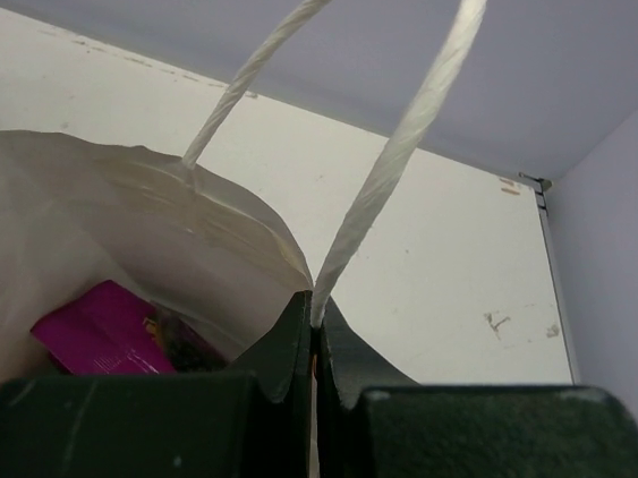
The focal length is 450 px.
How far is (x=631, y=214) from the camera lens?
1.833 ft

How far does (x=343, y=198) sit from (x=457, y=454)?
0.53 metres

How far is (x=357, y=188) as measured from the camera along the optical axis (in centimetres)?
57.4

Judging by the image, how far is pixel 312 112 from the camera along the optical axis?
634mm

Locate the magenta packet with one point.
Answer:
(99,332)

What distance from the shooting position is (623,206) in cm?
57.4

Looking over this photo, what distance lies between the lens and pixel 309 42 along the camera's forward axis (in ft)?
1.94

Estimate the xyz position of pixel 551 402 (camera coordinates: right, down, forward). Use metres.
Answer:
(0.017, 0.012, 0.032)

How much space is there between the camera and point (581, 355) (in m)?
0.56

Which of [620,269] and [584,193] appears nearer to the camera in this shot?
[620,269]

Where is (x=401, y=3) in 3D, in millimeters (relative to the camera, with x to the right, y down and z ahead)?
(100, -285, 537)

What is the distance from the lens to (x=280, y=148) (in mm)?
575

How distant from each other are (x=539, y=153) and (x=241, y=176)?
1.505ft

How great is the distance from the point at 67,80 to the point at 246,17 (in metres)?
0.23

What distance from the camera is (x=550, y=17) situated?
1.721 ft

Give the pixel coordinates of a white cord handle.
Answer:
(399, 142)

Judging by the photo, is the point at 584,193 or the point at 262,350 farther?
the point at 584,193

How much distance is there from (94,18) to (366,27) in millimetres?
369
